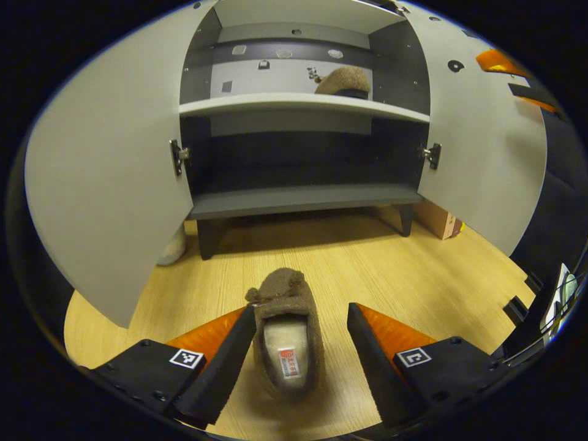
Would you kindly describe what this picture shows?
A fuzzy brown shoe sits on a light wooden floor between two gripper fingers, in front of an open cabinet with another brown fuzzy item on its shelf.
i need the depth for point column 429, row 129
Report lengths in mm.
Its depth is about 297 mm.
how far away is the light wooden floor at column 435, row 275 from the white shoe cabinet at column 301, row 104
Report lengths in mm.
Best guess: 465 mm.
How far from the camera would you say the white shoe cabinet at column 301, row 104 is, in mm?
Depth: 283 mm.
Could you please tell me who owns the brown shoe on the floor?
The photo can't tell us that.
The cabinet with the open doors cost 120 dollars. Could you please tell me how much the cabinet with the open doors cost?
The cabinet cost 120 dollars.
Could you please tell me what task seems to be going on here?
Putting shoes into a cabinet.
